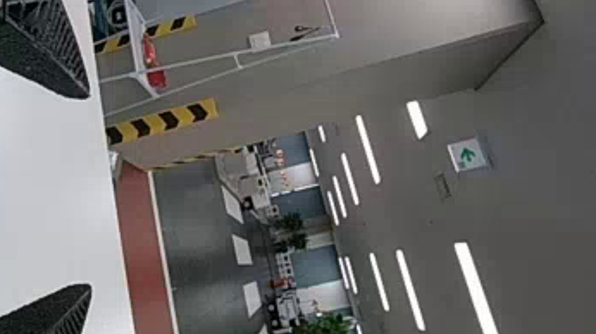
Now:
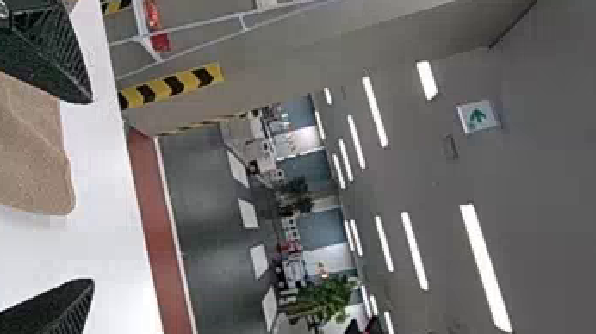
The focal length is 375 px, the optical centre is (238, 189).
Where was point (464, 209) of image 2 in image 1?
[458, 247]
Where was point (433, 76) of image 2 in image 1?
[423, 116]
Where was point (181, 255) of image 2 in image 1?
[171, 290]
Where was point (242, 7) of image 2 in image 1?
[236, 47]
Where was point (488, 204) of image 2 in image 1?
[484, 244]
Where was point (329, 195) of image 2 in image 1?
[324, 231]
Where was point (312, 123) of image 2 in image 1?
[306, 159]
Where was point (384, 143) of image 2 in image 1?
[378, 180]
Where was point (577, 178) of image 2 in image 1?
[568, 217]
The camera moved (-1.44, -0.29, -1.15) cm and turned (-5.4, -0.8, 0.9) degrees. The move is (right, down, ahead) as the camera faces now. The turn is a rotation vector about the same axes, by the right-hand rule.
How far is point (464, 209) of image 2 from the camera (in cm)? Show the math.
Match in image 1: (458, 247)
Lens distortion: small
Corrected for the turn = (458, 247) rotated by (5.4, 0.8, -0.9) degrees = (464, 208)
Shift in y = 208 − 209 = -1 px, too small to triangulate
Depth ≈ 378.4 cm
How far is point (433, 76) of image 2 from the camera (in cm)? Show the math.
Match in image 1: (423, 116)
Lens distortion: small
Corrected for the turn = (423, 116) rotated by (5.4, 0.8, -0.9) degrees = (433, 75)
Shift in y = 75 − 76 = -1 px, too small to triangulate
Depth ≈ 381.7 cm
